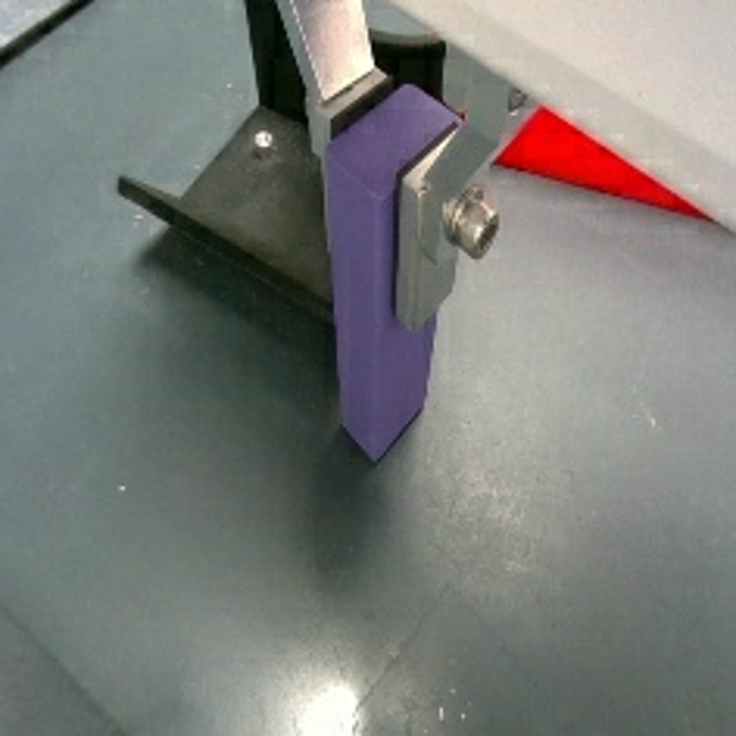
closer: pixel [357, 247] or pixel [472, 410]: Pixel [357, 247]
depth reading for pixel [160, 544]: 18 centimeters
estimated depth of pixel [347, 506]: 19 centimeters
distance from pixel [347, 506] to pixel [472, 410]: 6 centimeters
